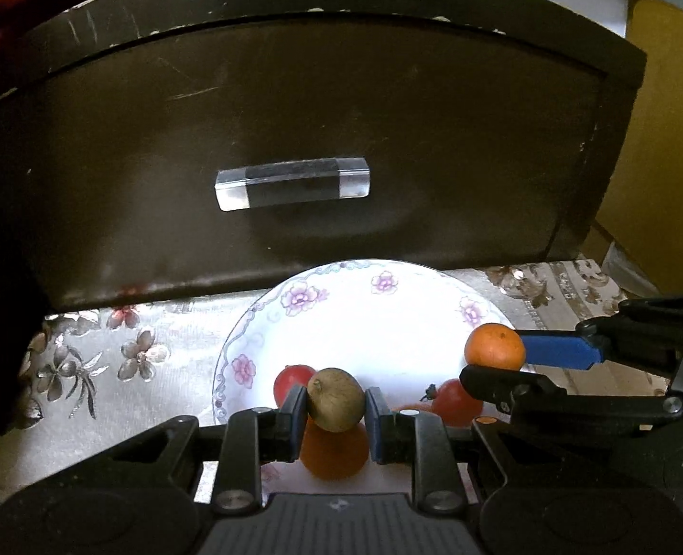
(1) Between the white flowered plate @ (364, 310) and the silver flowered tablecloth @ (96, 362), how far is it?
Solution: Just about 7.9 in.
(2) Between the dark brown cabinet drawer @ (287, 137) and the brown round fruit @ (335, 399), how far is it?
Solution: Just about 5.7 in.
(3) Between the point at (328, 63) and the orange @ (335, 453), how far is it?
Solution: Just about 7.8 in.
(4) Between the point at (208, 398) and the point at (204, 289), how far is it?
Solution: Just about 3.5 in.
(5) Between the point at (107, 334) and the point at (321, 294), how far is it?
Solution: Just about 6.7 in.
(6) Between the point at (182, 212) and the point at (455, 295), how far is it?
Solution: Just about 7.4 in.
